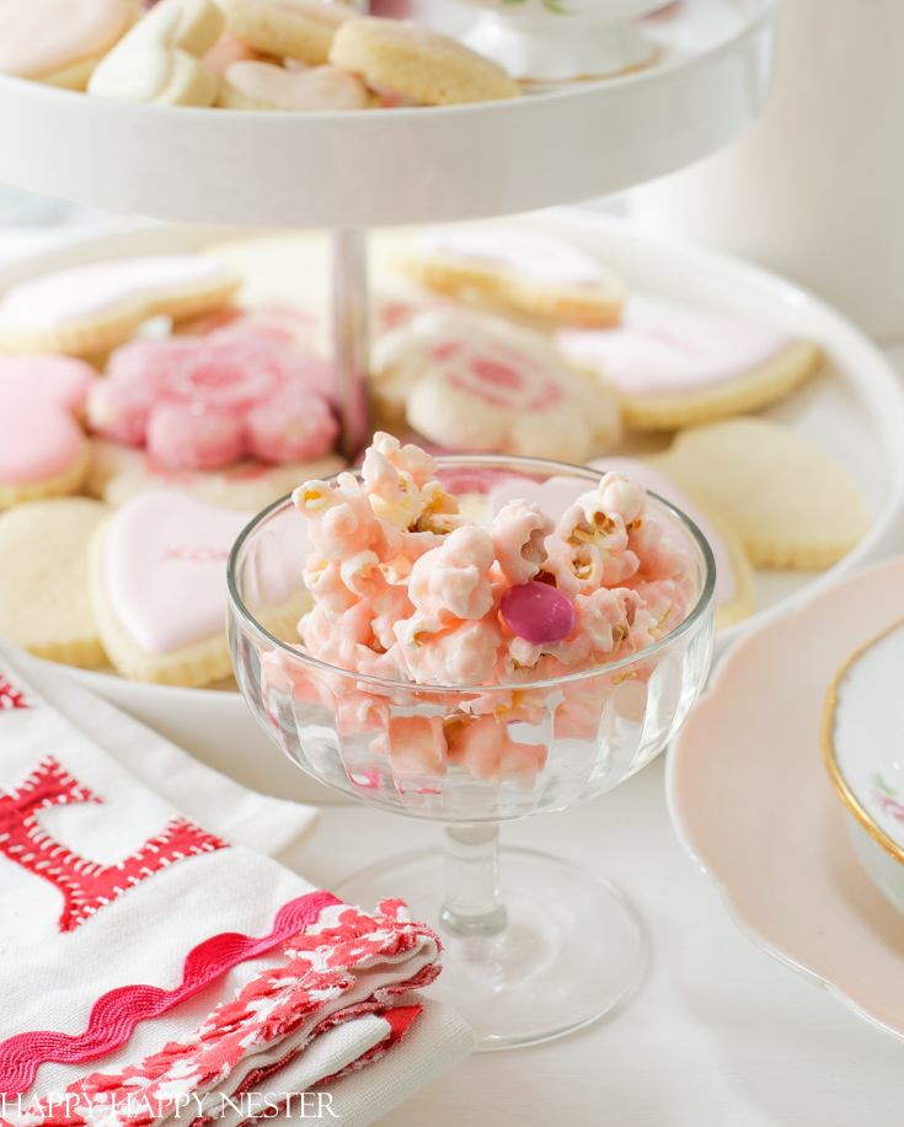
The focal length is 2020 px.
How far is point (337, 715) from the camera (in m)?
0.381
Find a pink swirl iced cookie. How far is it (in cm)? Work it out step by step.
Pixel: (690, 366)
Edges: (565, 356), (813, 368)
Span in the image = √((813 - 565)² + (368 - 356)²) = 248 px
Real span ≈ 7.3 cm
Distance = focal length × real span / span in the image = 2020 × 7.3 / 248 = 59.5 cm
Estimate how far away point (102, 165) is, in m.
0.447
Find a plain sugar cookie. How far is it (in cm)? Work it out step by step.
Pixel: (770, 491)
Edges: (674, 439), (859, 538)
Span in the image = √((859 - 674)² + (538 - 439)²) = 210 px
Real span ≈ 5.6 cm
Distance = focal length × real span / span in the image = 2020 × 5.6 / 210 = 53.9 cm
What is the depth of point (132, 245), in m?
0.662
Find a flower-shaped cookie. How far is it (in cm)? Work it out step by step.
Pixel: (492, 388)
Edges: (374, 346), (618, 432)
Span in the image = √((618 - 374)² + (432 - 346)²) = 259 px
Real span ≈ 7.2 cm
Distance = focal length × real span / span in the image = 2020 × 7.2 / 259 = 56.2 cm
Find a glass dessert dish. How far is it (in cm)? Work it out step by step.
Pixel: (485, 765)
Edges: (357, 475), (588, 1021)
Span in the image = √((588 - 357)² + (1021 - 475)²) = 593 px
Real span ≈ 11.5 cm
Distance = focal length × real span / span in the image = 2020 × 11.5 / 593 = 39.2 cm
